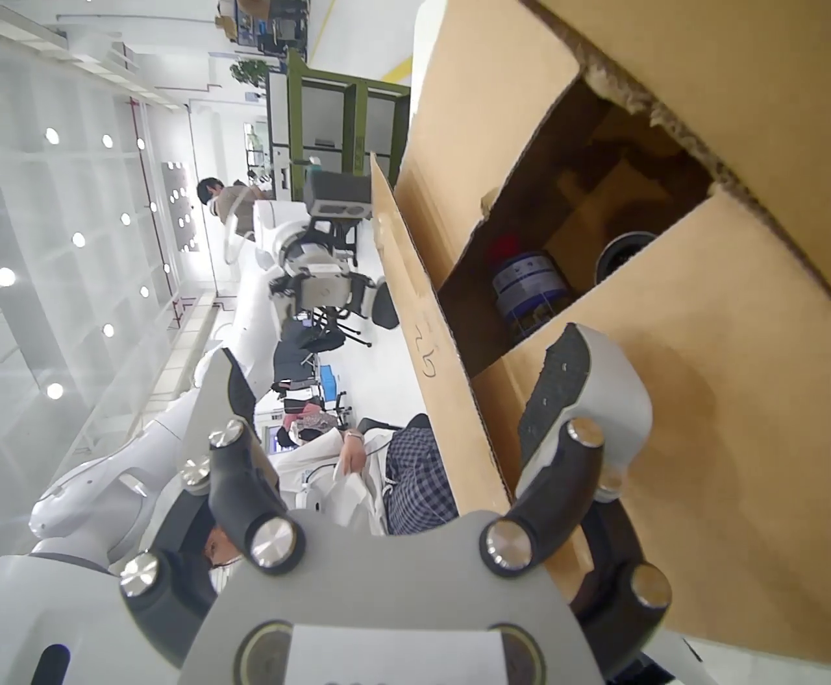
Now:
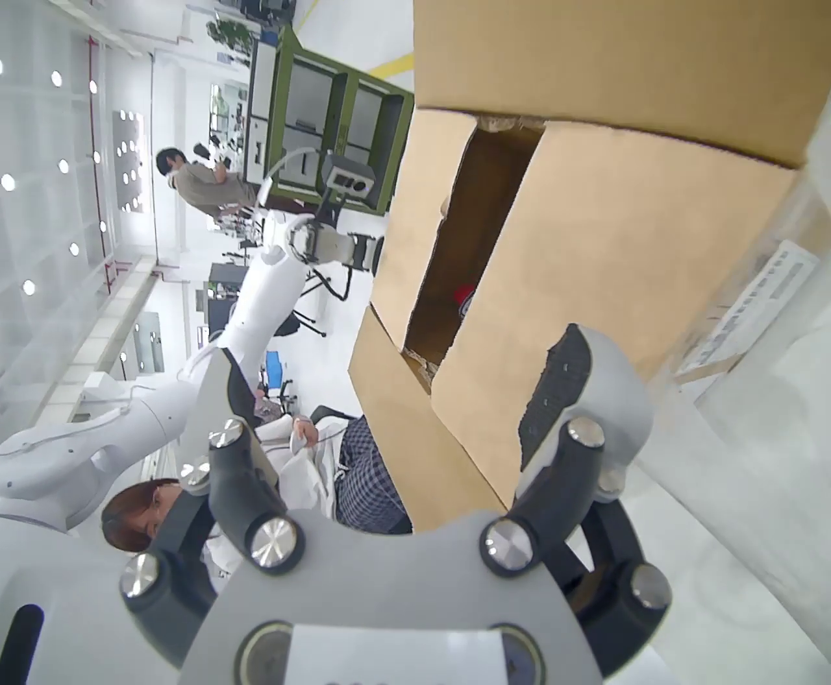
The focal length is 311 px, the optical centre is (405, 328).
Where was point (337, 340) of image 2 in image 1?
[383, 349]
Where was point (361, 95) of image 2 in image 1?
[373, 102]
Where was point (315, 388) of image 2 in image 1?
[368, 399]
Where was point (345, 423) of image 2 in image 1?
[390, 434]
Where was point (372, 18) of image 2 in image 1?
[378, 26]
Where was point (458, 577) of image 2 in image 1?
on the gripper
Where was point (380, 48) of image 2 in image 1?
[389, 54]
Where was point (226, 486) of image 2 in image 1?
on the gripper
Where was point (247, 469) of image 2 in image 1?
on the gripper
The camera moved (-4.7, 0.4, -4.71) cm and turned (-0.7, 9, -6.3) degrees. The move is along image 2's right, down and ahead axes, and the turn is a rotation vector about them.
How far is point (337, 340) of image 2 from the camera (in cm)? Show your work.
In image 1: (383, 349)
Lens distortion: small
Without the rotation = (383, 349) rotated by (0.7, -9, 6.3) degrees = (331, 340)
Parallax in x = 331 − 337 = -6 px, too small to triangulate
Depth ≈ 267.4 cm
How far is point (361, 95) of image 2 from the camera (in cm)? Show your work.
In image 1: (373, 102)
Lens distortion: too large to triangulate
Depth ≈ 142.9 cm
